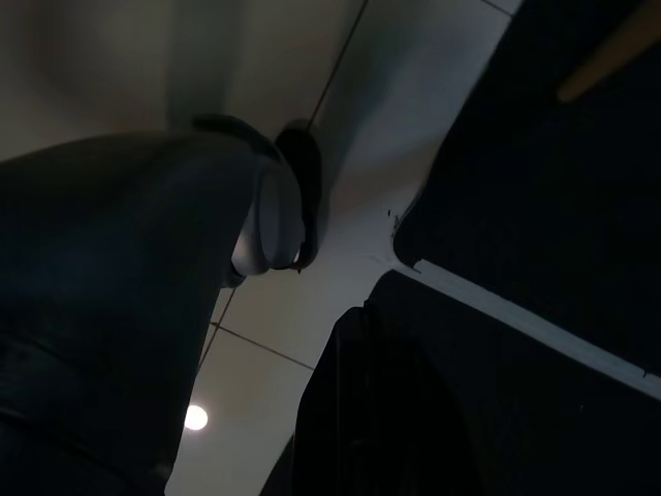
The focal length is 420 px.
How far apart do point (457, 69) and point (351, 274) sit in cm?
30.3

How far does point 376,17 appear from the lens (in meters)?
0.524

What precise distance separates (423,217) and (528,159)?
0.153 metres

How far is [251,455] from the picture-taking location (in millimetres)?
678

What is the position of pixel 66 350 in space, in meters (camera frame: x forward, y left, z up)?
(0.077, 0.049, -0.020)

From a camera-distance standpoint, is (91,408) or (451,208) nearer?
(91,408)

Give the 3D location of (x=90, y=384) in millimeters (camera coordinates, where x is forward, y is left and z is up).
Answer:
(77, 44, -26)

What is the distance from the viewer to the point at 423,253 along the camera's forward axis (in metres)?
0.582

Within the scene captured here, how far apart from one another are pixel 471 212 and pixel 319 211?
206 millimetres

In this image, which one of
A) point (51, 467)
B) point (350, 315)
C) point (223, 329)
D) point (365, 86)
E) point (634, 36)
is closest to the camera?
point (51, 467)

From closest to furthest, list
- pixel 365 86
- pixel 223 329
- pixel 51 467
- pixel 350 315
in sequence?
pixel 51 467, pixel 350 315, pixel 365 86, pixel 223 329

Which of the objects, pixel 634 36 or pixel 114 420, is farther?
pixel 634 36

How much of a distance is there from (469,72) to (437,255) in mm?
241

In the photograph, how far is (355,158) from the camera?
1.847 feet

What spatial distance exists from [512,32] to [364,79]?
0.629 ft

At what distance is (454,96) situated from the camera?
0.539 meters

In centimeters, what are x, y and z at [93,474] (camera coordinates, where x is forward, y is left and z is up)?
(7.1, 4.0, -3.9)

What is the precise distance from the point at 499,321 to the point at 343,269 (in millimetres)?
233

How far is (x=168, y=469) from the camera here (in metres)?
0.086

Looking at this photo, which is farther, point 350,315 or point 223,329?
point 223,329

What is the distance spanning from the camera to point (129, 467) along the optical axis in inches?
2.98

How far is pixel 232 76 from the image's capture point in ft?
1.797

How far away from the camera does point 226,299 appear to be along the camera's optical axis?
2.027ft
